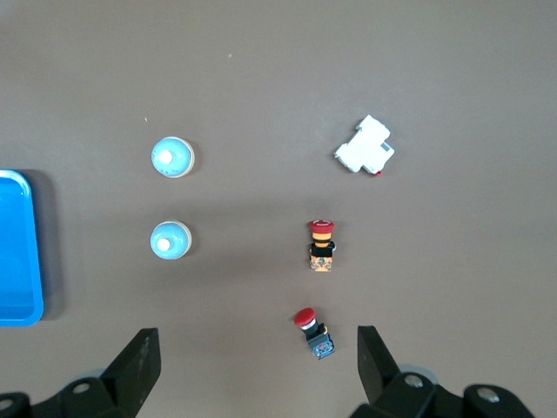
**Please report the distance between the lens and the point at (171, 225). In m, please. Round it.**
0.53 metres.

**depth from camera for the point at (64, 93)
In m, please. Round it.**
0.54 metres.

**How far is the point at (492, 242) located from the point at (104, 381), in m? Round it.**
0.59 metres.

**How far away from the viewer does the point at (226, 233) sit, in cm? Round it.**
56 centimetres.

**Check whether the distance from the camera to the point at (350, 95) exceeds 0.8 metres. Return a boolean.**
False

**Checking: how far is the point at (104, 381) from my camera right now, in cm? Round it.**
11 centimetres.

